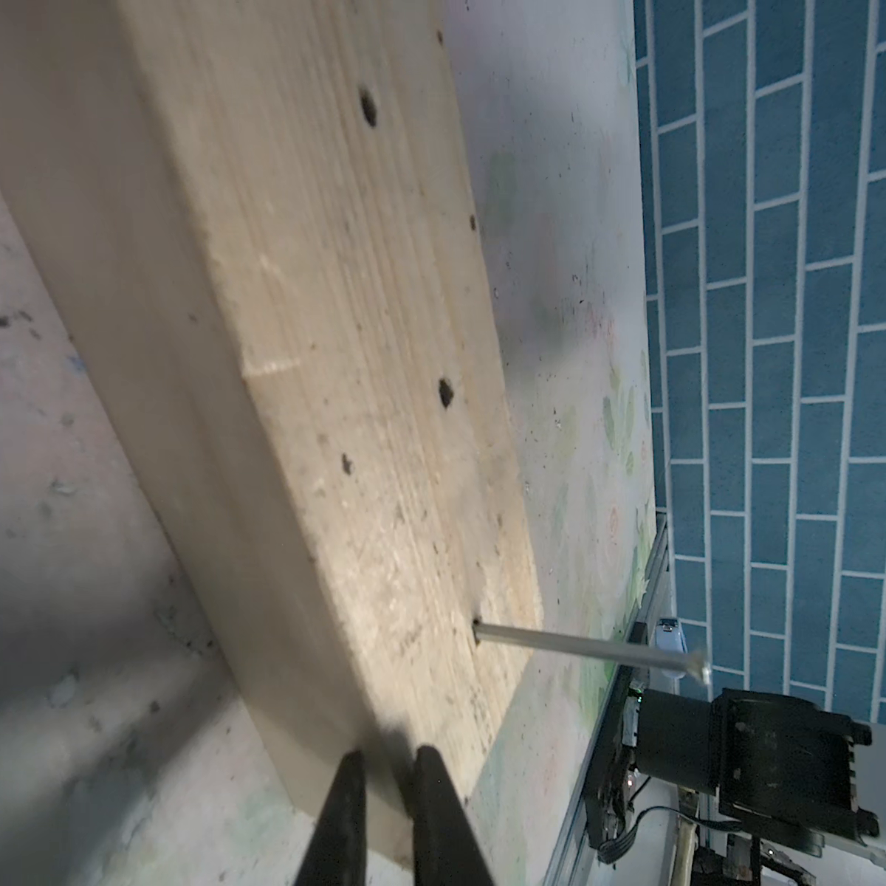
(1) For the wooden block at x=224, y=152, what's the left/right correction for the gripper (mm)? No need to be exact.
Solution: left 22 mm
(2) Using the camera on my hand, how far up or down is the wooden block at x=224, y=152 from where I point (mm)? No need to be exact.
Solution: up 94 mm
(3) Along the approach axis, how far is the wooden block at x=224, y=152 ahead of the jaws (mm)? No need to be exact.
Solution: 14 mm
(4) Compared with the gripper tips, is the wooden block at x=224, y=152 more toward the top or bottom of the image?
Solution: top
